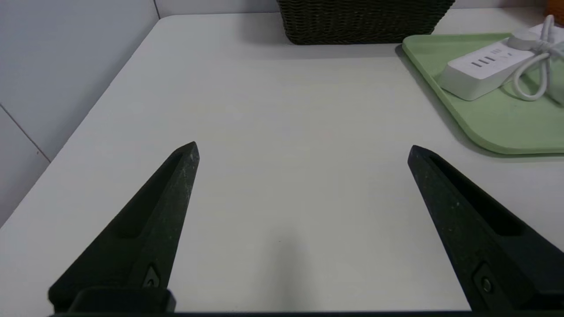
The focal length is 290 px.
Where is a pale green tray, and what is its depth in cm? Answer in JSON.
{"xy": [512, 126], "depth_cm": 30.1}
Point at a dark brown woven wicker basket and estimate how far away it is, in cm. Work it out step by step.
Position in the image: (322, 21)
Opposite edges: (283, 22), (437, 22)
Size in the image = 437 - 283 = 154 px
Physical size ≈ 23.5 cm
Distance from the camera = focal length * physical size / size in the image = 290 * 23.5 / 154 = 44.3 cm
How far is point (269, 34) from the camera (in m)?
0.492
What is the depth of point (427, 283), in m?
0.190
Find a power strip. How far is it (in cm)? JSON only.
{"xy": [480, 71], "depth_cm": 32.4}
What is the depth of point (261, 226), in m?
0.224
